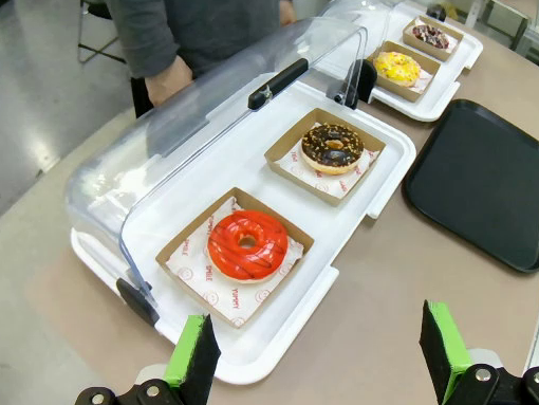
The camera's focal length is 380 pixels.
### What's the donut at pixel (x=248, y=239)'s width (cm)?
~9 centimeters

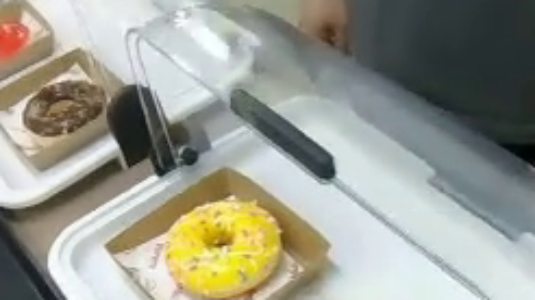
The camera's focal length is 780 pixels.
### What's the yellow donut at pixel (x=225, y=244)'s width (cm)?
~9 centimeters

